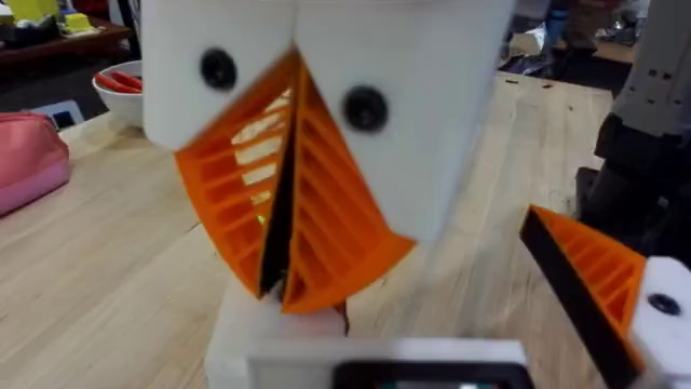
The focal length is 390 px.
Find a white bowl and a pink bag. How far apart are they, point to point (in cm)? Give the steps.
White bowl: at (120, 91), depth ~ 57.0 cm
Pink bag: at (27, 157), depth ~ 43.5 cm
Difference in the image plane ~ 11.3 cm
Depth difference = 57.0 - 43.5 = 13.5 cm
Straight-line distance = sqrt(difference in the image plane**2 + depth difference**2) = sqrt(11.3**2 + 13.5**2) = 17.6 cm
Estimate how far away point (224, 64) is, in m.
0.110
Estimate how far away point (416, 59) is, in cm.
8.8
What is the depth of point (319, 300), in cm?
14.1
